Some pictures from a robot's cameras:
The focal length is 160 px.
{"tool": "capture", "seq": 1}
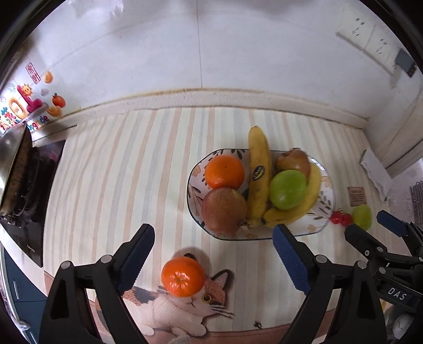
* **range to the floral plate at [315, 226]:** 9 in
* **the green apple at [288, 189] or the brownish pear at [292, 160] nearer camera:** the green apple
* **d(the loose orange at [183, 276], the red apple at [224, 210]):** 4 in
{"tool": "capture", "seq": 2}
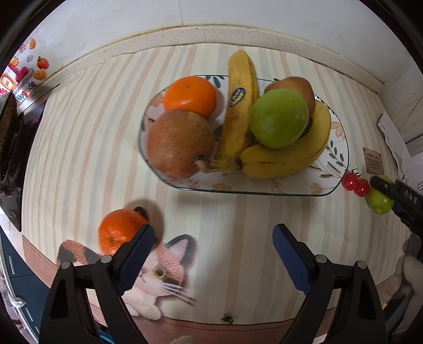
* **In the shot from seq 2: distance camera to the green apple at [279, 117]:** 5 in
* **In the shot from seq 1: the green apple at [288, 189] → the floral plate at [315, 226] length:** 4 in
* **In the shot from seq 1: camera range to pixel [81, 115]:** 14 in
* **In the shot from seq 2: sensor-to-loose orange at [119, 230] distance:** 5 in
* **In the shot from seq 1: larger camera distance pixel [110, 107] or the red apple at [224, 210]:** pixel [110, 107]
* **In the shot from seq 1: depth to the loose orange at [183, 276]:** 7 in
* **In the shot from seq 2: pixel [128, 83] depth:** 9 in
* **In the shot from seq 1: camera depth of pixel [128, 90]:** 13 in
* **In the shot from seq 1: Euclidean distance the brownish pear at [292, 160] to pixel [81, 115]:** 22 in
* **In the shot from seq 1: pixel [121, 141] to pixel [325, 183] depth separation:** 3 in
